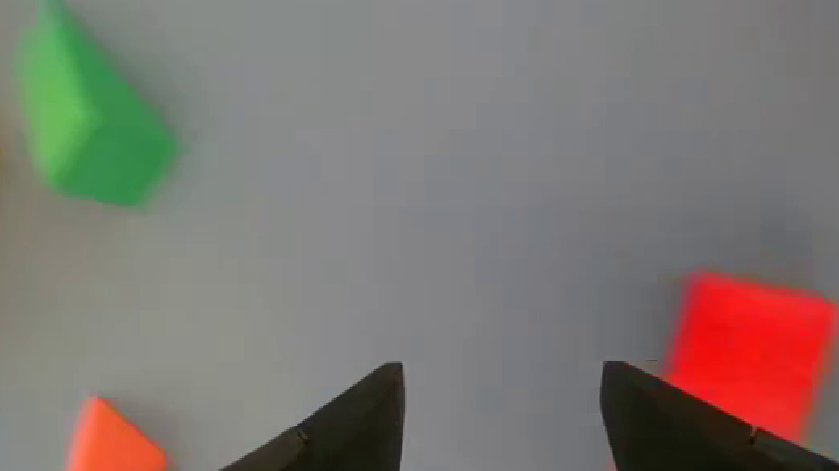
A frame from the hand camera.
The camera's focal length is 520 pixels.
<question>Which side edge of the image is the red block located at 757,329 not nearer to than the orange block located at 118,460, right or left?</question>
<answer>left</answer>
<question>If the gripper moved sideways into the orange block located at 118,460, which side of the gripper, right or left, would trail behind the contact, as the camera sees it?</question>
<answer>right</answer>
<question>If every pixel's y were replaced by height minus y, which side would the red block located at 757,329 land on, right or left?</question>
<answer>right</answer>
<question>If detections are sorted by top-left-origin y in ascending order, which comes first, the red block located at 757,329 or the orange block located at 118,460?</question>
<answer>the red block</answer>
